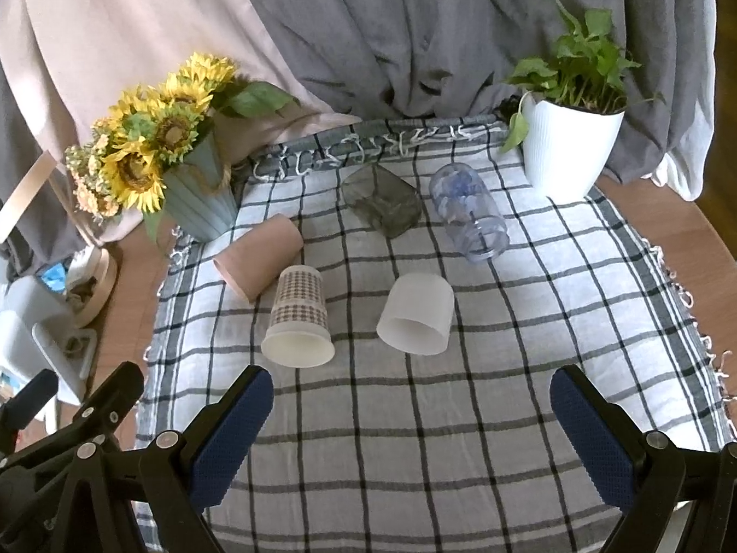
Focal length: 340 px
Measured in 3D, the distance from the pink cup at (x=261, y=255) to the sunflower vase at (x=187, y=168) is 0.167 meters.
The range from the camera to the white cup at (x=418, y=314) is 0.298 meters.
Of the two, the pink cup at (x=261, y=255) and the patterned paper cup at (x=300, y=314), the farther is the pink cup.
